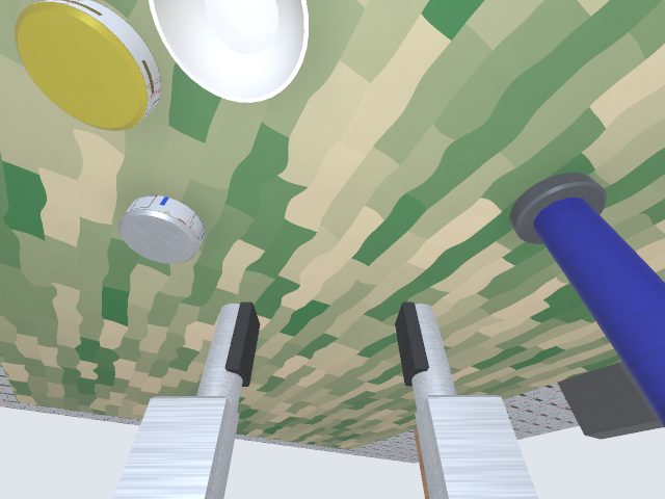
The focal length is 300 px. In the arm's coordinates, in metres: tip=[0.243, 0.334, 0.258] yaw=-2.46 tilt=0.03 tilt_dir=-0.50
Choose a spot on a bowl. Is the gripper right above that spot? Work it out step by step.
Bowl: pixel (235, 43)
Where the gripper would land: (331, 113)
Error right in the image ≈ -0.075 m
Error up in the image ≈ 0.053 m
Image right, in the arm's axes = (cos(yaw), sin(yaw)) = (cos(-2.46), sin(-2.46)) = (-0.777, -0.630)
Image up, in the arm's axes = (-sin(yaw), cos(yaw)) = (0.630, -0.777)
Move = error right × image right + error up × image up = -0.075 × (-0.777, -0.630) + 0.053 × (0.630, -0.777) = (0.092, 0.006) m
Target = tip + move = (0.243, 0.334) + (0.092, 0.006) = (0.335, 0.340) m
Length of the move = √(0.092² + 0.006²) = 0.092 m
Lined up (within 0.02 m)? 0.092 ≥ 0.02, so no
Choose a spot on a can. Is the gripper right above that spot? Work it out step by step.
Can: pixel (88, 62)
Where the gripper would land: (331, 113)
Error right in the image ≈ -0.175 m
Error up in the image ≈ 0.045 m
Image right, in the arm's axes = (cos(yaw), sin(yaw)) = (cos(-2.46), sin(-2.46)) = (-0.777, -0.630)
Image up, in the arm's axes = (-sin(yaw), cos(yaw)) = (0.630, -0.777)
Move = error right × image right + error up × image up = -0.175 × (-0.777, -0.630) + 0.045 × (0.630, -0.777) = (0.164, 0.075) m
Target = tip + move = (0.243, 0.334) + (0.164, 0.075) = (0.407, 0.409) m
Length of the move = √(0.164² + 0.075²) = 0.180 m
Lined up (within 0.02 m)? 0.180 ≥ 0.02, so no
